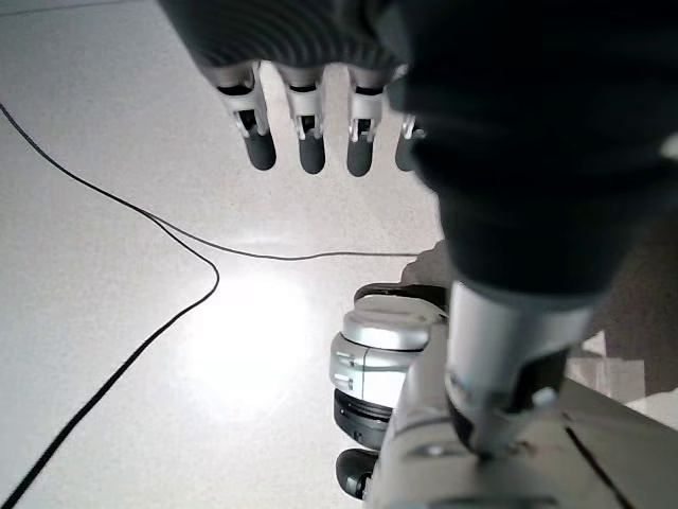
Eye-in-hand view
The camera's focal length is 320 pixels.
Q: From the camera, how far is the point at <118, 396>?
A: I'd say 70.4 centimeters.
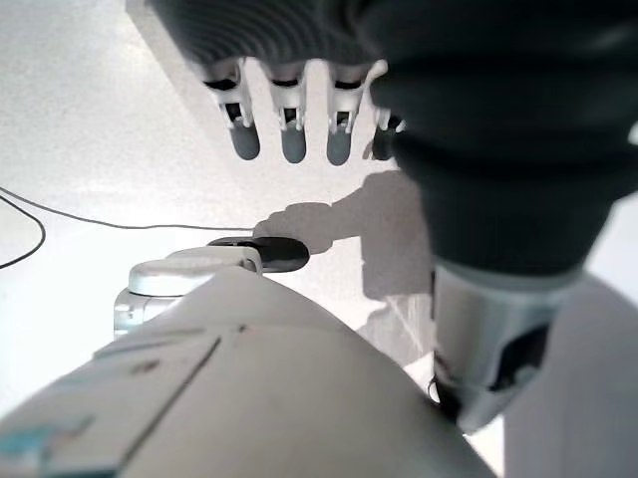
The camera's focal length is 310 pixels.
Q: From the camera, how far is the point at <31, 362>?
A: I'd say 56.0 centimeters.
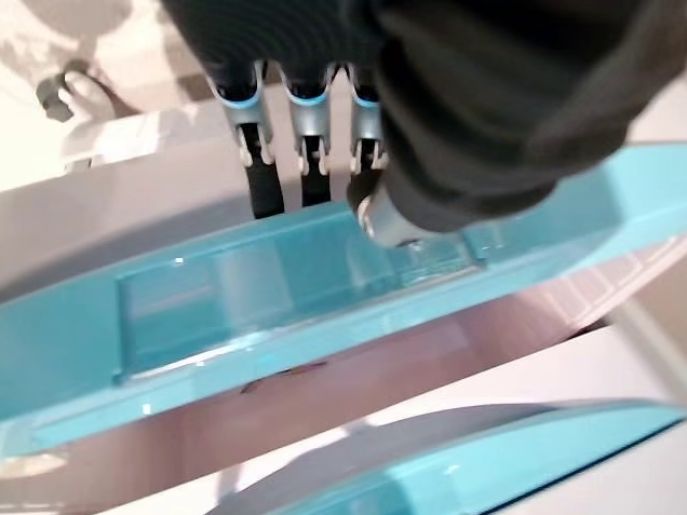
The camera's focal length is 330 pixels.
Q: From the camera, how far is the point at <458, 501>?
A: I'd say 17.4 centimeters.
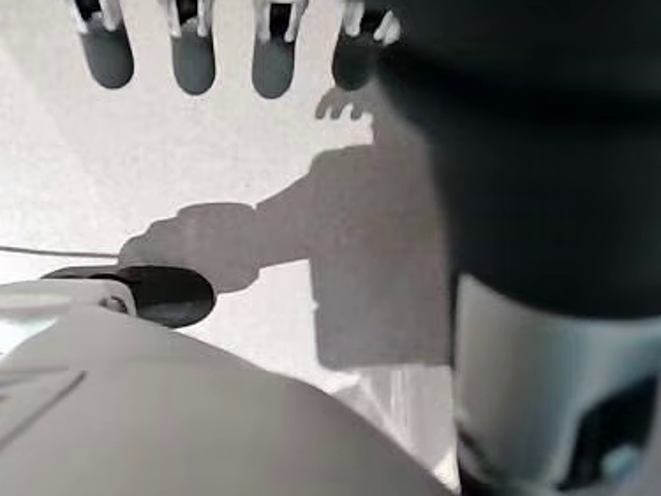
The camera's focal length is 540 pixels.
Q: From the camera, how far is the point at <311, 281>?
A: I'd say 68.3 centimeters.
